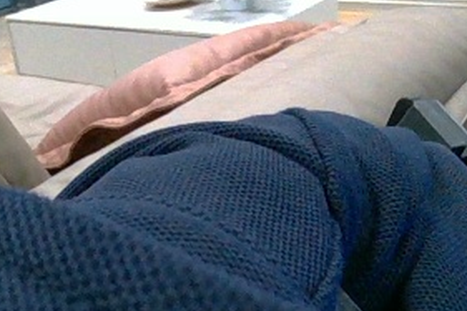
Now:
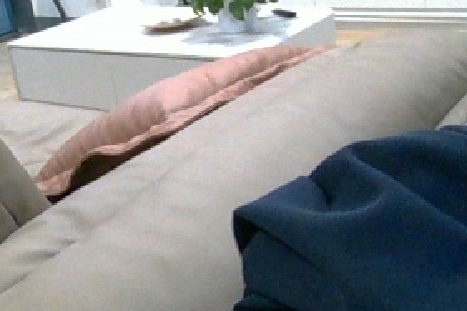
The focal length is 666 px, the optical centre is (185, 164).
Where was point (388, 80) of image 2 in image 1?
[396, 56]
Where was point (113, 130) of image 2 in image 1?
[114, 103]
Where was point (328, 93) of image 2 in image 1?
[335, 68]
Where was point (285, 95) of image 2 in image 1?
[291, 69]
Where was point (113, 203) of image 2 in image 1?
hidden
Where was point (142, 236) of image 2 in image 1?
hidden
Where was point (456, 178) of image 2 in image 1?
moved
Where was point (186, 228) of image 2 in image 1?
hidden
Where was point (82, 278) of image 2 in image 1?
hidden
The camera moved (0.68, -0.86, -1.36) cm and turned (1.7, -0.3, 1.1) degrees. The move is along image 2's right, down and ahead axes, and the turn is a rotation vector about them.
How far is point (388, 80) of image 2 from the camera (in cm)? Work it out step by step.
Match in image 1: (396, 56)
Lens distortion: small
With the camera's turn undone = (396, 56) rotated by (-1.7, 0.3, -1.1) degrees = (397, 72)
Disparity in x = 397 - 388 = 9 px, too small to triangulate
Depth by eye: about 81.9 cm
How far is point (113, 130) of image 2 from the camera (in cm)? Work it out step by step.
Match in image 1: (114, 103)
Lens distortion: small
With the camera's turn undone = (114, 103) rotated by (-1.7, 0.3, -1.1) degrees = (117, 124)
Disparity in y = 124 - 130 = -6 px, too small to triangulate
Depth by eye: about 102.4 cm
